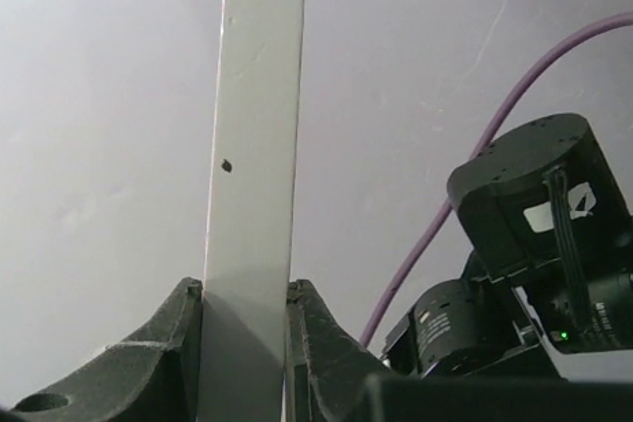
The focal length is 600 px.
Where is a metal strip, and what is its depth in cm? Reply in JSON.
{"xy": [256, 103], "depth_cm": 14.2}
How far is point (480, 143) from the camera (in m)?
0.613
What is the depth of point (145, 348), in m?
0.095
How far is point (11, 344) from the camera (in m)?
0.733
